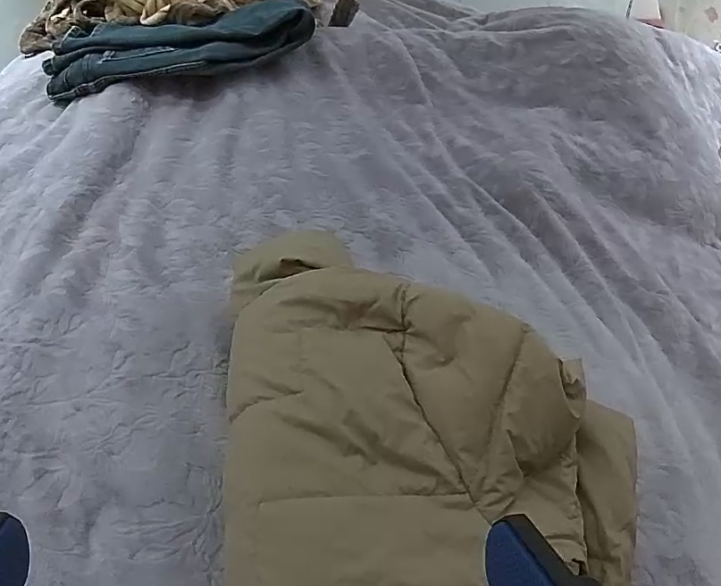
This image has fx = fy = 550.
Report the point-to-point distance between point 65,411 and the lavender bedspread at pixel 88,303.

Close to 129 mm.

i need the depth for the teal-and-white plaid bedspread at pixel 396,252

I'd need a view that shows the teal-and-white plaid bedspread, and this one doesn't.

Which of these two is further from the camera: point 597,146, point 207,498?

Point 597,146 is farther.

